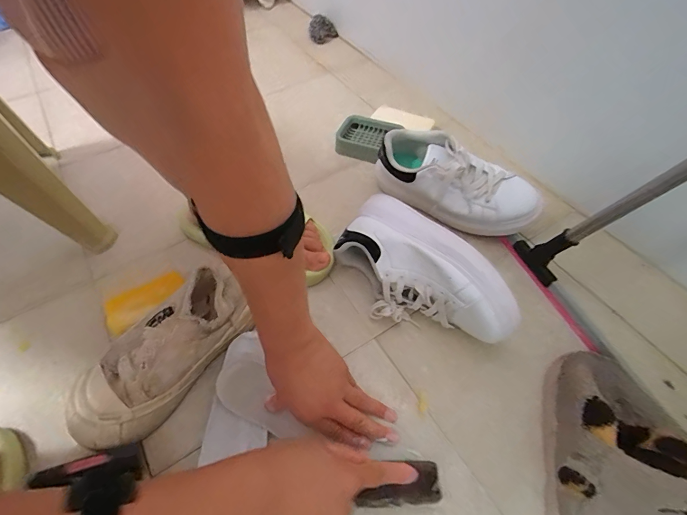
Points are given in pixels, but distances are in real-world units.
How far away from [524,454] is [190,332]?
0.41 meters

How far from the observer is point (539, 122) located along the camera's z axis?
66.0 cm

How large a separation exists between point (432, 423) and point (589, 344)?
0.772 ft

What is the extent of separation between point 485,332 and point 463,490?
172 mm

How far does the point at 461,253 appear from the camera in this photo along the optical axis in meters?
0.45

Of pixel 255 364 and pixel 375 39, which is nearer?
pixel 255 364

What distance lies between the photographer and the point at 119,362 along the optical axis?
1.379 ft

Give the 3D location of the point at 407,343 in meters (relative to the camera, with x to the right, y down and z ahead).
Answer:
(0.084, 0.113, 0.490)

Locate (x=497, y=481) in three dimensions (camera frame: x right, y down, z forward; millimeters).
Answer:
(167, 243, 402)

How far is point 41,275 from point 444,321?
0.60 m

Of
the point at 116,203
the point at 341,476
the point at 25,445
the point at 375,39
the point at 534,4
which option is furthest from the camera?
the point at 375,39

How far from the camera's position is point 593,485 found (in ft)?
1.11

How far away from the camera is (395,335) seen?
0.49 metres

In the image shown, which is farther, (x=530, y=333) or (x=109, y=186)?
(x=109, y=186)

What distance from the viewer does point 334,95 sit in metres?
0.81

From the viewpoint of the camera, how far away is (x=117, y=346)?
438 mm

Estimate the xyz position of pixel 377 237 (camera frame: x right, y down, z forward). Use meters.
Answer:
(0.045, -0.026, 0.488)

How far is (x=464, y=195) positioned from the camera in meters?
0.55

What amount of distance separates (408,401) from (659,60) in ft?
1.48

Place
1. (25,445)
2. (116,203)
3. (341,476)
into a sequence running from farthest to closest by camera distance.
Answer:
1. (116,203)
2. (25,445)
3. (341,476)

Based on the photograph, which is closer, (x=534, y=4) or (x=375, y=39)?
(x=534, y=4)

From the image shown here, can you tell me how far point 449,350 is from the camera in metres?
0.49

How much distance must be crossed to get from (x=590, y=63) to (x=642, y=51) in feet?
0.31
